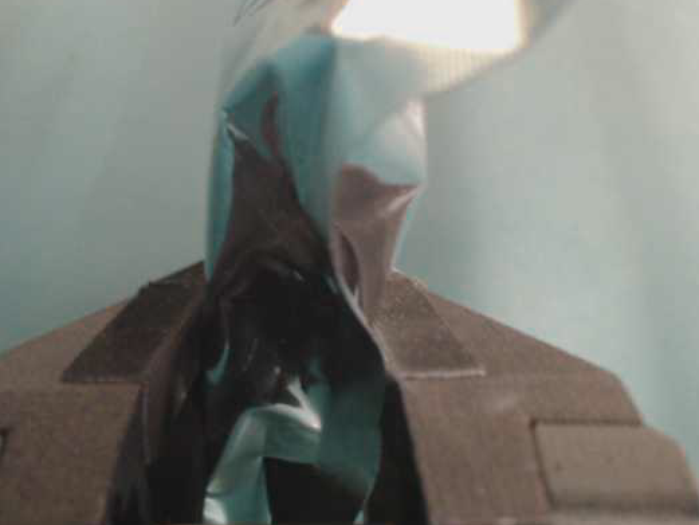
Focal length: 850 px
Operator: From the camera, how far is the spot at pixel (603, 172) in centimetres? Answer in JSON.
Robot: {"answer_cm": 21.6}
Operator: Now find how far the spot at pixel (690, 173) is from the spot at pixel (603, 172). (in centimetres) Answer in JSON.
Robot: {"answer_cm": 2.4}
Operator: How far is the spot at pixel (205, 67) from me, looking through this camera in centimetres? Answer in JSON.
Robot: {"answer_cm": 21.3}
